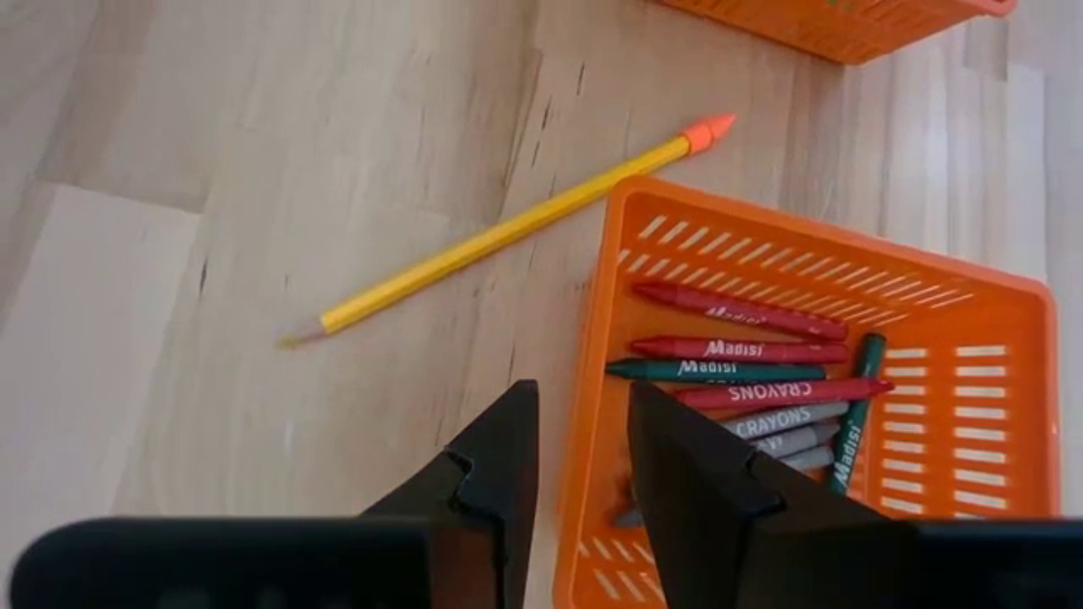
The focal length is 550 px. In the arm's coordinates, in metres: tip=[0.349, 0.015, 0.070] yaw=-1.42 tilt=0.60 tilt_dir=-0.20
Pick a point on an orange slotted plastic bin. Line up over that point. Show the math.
Orange slotted plastic bin: pixel (956, 462)
Where the gripper would land: (514, 410)
Error right in the picture: about 0.149 m
Error up in the picture: about -0.018 m
Picture right, in the arm's axes = (cos(yaw), sin(yaw)) = (cos(-1.42), sin(-1.42)) = (0.150, -0.989)
Picture up, in the arm's axes = (-sin(yaw), cos(yaw)) = (0.989, 0.150)
Move = error right * picture right + error up * picture up = 0.149 * (0.150, -0.989) + (-0.018) * (0.989, 0.150) = (0.005, -0.150) m
New position = tip + move = (0.349, 0.015) + (0.005, -0.150) = (0.354, -0.135) m
Length of the move = sqrt(0.005^2 + (-0.150)^2) = 0.150 m
Already lined up (within 0.02 m)? 0.150 >= 0.02, so no
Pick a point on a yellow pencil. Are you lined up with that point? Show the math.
Yellow pencil: pixel (698, 137)
Where the gripper would land: (514, 410)
Error right in the picture: about 0.067 m
Error up in the picture: about 0.102 m
Picture right, in the arm's axes = (cos(yaw), sin(yaw)) = (cos(-1.42), sin(-1.42)) = (0.150, -0.989)
Picture up, in the arm's axes = (-sin(yaw), cos(yaw)) = (0.989, 0.150)
Move = error right * picture right + error up * picture up = 0.067 * (0.150, -0.989) + 0.102 * (0.989, 0.150) = (0.111, -0.051) m
New position = tip + move = (0.349, 0.015) + (0.111, -0.051) = (0.460, -0.036) m
Length of the move = sqrt(0.111^2 + (-0.051)^2) = 0.122 m
Lined up (within 0.02 m)? 0.122 >= 0.02, so no
